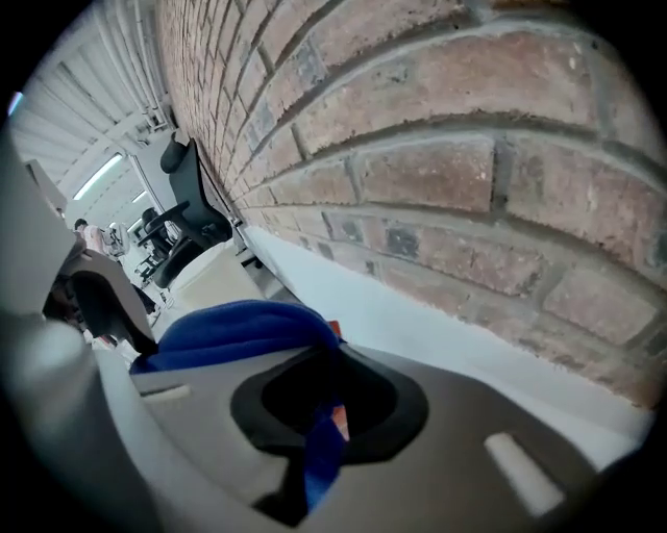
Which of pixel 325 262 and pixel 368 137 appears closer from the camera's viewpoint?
pixel 368 137

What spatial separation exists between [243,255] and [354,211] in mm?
1593

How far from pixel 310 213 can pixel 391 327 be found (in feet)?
0.793

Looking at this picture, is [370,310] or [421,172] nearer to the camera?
[421,172]

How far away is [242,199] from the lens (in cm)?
61.4

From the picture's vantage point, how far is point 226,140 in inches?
12.55

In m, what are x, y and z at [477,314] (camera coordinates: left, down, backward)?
(-0.146, 0.050, -0.124)

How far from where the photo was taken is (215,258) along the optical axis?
463 millimetres

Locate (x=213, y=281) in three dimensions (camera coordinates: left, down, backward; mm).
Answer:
(431, 55, -475)

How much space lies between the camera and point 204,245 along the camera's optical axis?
690mm

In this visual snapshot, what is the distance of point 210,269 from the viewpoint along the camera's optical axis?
45.2cm

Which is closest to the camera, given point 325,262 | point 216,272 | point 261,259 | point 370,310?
point 370,310

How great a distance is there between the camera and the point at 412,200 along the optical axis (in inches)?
4.51

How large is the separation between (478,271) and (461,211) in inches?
2.10

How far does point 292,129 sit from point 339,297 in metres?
0.324

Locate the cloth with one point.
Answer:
(235, 324)

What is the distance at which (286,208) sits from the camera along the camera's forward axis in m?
0.319

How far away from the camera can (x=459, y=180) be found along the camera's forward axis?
3.08 inches
